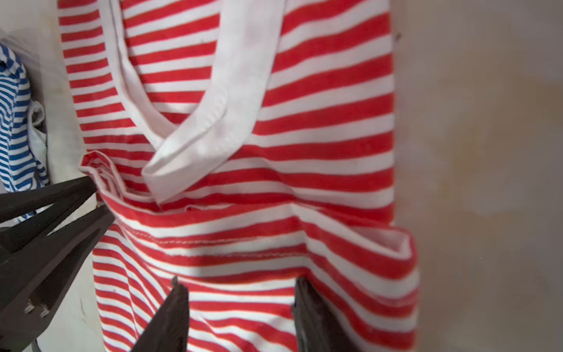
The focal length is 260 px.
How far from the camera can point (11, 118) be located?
211 millimetres

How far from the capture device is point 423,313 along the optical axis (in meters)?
0.087

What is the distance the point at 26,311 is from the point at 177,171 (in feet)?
0.387

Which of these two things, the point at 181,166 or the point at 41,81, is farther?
the point at 41,81

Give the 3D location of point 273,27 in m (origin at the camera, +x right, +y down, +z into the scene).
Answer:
(-0.003, -0.044, 0.079)

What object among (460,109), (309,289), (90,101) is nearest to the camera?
(460,109)

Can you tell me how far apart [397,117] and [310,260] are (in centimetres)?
5.0

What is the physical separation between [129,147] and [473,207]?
0.490ft

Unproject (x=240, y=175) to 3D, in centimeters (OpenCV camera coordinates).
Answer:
(-1.7, -0.1, 10.2)

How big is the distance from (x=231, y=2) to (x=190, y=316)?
13.0 centimetres

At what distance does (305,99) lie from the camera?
0.266 feet

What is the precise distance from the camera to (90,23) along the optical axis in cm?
12.5

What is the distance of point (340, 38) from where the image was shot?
0.236 feet

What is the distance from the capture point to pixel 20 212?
0.134 metres

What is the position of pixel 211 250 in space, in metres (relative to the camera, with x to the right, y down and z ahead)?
(-0.030, 0.028, 0.106)

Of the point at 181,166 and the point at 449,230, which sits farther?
the point at 181,166

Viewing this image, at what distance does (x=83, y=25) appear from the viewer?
0.127 m

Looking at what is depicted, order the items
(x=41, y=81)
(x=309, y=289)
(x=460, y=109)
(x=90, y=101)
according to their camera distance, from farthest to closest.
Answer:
(x=41, y=81) > (x=90, y=101) > (x=309, y=289) > (x=460, y=109)

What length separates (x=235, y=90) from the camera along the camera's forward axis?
0.090 metres

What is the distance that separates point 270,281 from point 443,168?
6.7 centimetres

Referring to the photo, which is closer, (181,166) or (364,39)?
(364,39)

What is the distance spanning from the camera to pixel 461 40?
0.065 meters

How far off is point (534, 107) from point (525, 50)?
11 millimetres
